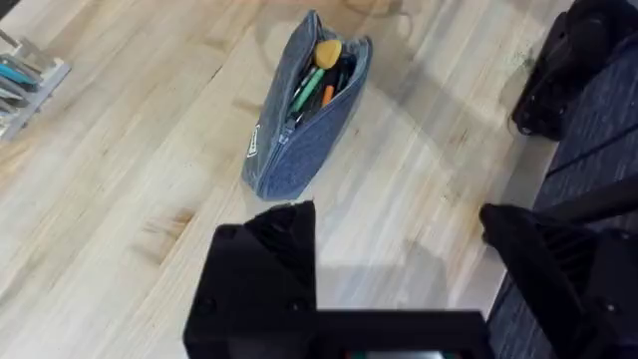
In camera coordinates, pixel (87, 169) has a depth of 45.8 cm.
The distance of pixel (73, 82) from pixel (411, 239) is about 49.2 cm.
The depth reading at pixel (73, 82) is 49.2 cm.
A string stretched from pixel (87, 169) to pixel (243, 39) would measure 27.0 cm.
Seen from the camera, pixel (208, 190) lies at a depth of 45.2 cm.
